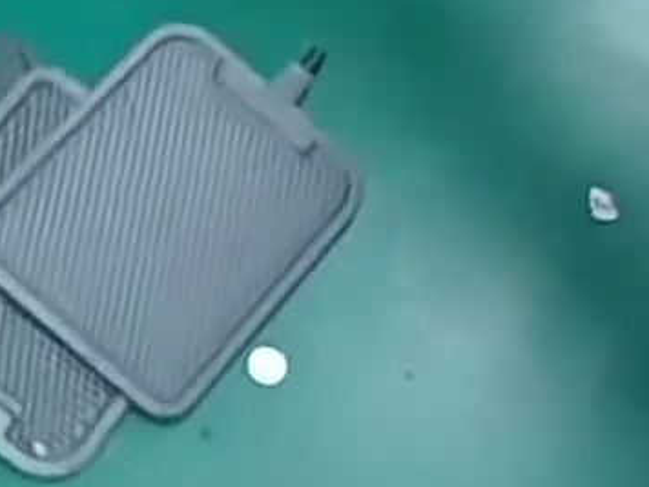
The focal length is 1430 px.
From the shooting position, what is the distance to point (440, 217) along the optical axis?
1.512 ft

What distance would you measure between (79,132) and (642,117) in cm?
18.7

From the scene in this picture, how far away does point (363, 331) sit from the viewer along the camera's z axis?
430mm

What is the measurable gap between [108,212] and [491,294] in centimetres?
12.5

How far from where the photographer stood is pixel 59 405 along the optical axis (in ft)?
1.241

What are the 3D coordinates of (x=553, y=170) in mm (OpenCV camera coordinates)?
(74, -24, 473)

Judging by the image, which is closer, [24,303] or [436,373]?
[24,303]

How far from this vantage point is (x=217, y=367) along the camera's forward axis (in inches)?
15.49

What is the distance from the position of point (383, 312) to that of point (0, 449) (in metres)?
0.126

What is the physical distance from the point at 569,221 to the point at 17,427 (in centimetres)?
19.3

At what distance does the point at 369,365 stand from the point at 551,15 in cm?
13.8

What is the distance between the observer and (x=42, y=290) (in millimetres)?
386

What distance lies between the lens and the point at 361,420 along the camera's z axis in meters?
0.410

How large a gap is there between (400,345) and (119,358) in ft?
0.293

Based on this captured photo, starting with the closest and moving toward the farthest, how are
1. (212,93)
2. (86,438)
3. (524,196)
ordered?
1. (86,438)
2. (212,93)
3. (524,196)

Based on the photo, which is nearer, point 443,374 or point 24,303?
point 24,303

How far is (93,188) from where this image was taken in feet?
1.308

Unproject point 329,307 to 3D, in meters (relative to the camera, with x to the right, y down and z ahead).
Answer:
(0.001, 0.019, 0.435)

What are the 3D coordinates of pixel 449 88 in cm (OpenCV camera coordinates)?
(4.1, -5.1, 47.6)

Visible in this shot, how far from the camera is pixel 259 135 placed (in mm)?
418

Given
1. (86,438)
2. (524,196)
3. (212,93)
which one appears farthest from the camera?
(524,196)

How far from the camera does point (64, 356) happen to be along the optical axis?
15.05 inches

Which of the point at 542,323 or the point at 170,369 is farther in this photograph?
the point at 542,323
